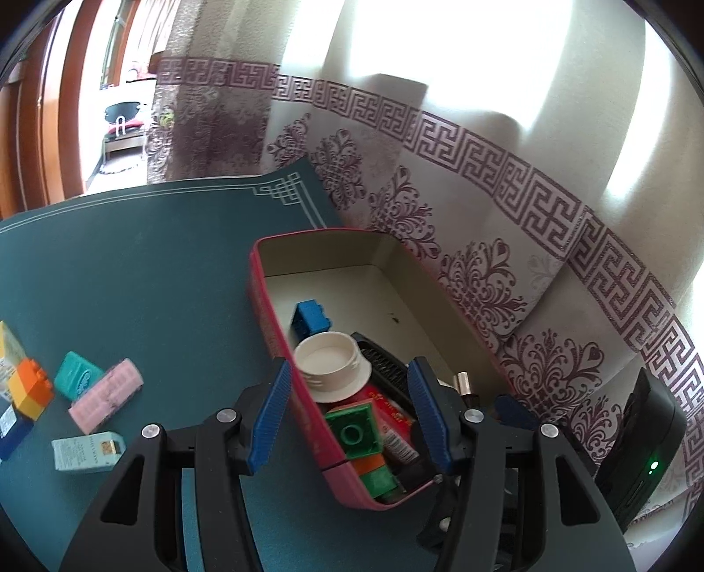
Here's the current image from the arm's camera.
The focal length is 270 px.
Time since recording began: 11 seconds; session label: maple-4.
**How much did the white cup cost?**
Can't tell from the photo.

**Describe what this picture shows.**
A gripper with blue-tipped fingers is over a dark green table holding an open box of assorted items, with small packages and toy bricks to the left and a patterned curtain behind.

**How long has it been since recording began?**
It has been 11 seconds since recording began.

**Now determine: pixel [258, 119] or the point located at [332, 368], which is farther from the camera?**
Pixel [258, 119]

